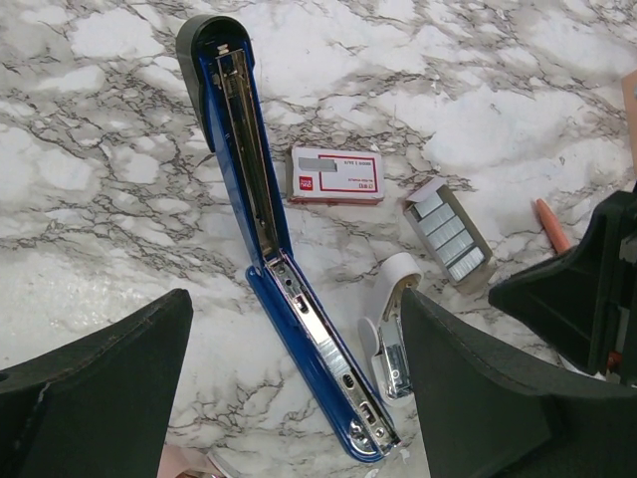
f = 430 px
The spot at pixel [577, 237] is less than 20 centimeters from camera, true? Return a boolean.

false

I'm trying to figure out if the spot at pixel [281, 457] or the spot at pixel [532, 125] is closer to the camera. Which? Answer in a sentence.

For the spot at pixel [281, 457] versus the spot at pixel [532, 125], closer to the camera is the spot at pixel [281, 457].

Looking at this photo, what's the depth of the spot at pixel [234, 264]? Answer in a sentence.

The picture puts the spot at pixel [234, 264] at a depth of 28.7 centimeters.

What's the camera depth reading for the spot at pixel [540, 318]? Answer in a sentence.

From the viewpoint of this photo, the spot at pixel [540, 318] is 25.9 centimeters away.

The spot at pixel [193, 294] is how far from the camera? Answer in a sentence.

Along the camera's viewing axis, the spot at pixel [193, 294] is 27.6 centimeters out.

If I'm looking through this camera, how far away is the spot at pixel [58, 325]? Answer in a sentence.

The spot at pixel [58, 325] has a depth from the camera of 25.0 centimeters.

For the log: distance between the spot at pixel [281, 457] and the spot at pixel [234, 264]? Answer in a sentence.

Going straight from the spot at pixel [281, 457] to the spot at pixel [234, 264] covers 12.7 centimeters.

